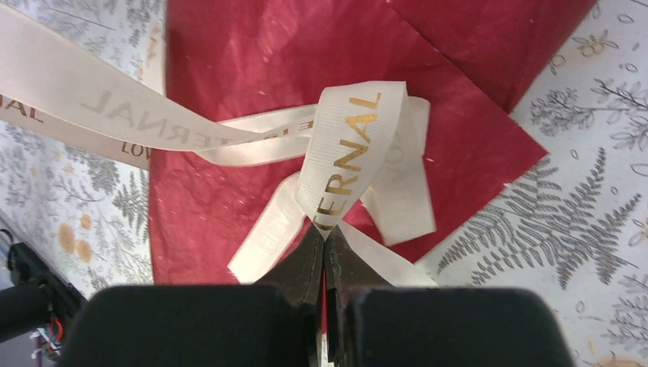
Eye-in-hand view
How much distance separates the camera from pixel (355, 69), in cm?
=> Approx. 16.2 cm
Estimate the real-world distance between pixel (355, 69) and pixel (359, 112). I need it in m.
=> Approx. 0.059 m
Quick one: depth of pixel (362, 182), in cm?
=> Approx. 11.8 cm
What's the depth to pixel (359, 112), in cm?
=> Approx. 11.3 cm
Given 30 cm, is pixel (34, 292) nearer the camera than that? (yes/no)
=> No
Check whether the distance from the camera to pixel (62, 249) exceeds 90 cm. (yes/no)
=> No
